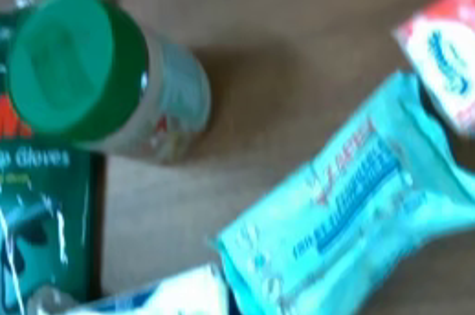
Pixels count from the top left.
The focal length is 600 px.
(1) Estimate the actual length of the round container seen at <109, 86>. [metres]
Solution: Around 0.099m long.
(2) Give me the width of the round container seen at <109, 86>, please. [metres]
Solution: Approximately 0.061m.
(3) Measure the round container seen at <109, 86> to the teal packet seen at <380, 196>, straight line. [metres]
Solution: They're about 0.120m apart.
